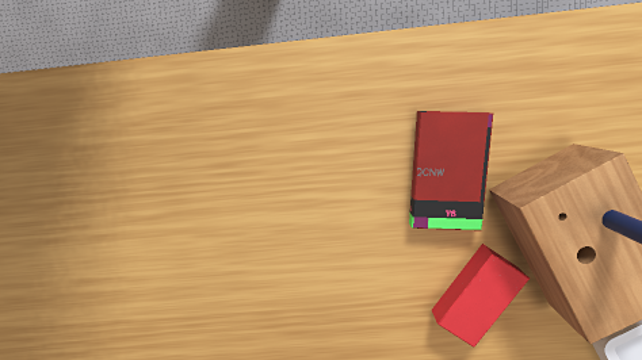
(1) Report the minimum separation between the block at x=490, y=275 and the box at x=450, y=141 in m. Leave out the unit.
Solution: 0.014
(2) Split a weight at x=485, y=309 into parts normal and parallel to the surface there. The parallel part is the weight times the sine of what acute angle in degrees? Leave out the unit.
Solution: 0
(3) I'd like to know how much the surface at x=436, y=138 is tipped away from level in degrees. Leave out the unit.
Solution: 0
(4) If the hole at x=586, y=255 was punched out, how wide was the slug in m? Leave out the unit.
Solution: 0.011
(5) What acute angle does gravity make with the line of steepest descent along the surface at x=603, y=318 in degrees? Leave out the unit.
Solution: 90
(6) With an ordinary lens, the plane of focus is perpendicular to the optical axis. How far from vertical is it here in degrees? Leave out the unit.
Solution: 82
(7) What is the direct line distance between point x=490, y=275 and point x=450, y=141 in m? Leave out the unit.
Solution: 0.092
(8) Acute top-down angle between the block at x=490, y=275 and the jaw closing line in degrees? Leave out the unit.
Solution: 60
